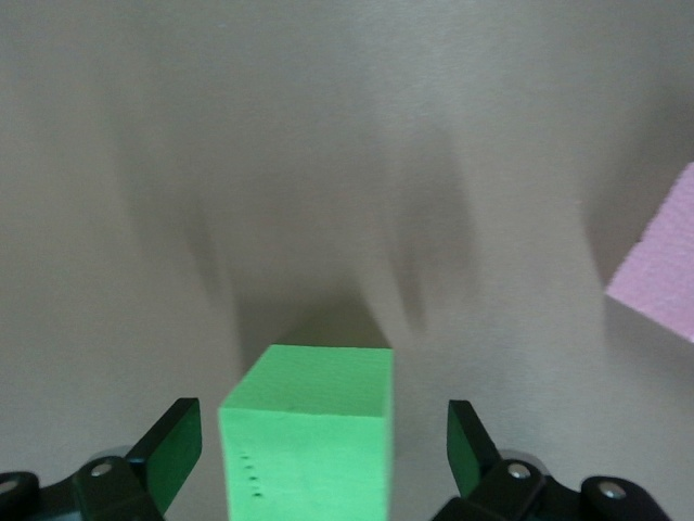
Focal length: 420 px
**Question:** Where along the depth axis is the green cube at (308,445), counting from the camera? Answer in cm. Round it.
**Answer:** 15 cm

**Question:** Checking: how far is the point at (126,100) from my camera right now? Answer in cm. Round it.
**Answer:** 20 cm

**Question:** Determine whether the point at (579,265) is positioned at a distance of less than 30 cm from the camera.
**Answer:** yep

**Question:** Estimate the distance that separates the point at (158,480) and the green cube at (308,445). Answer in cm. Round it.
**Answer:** 5 cm

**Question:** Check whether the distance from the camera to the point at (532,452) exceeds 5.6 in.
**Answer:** yep

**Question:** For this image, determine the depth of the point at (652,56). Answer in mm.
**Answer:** 163 mm

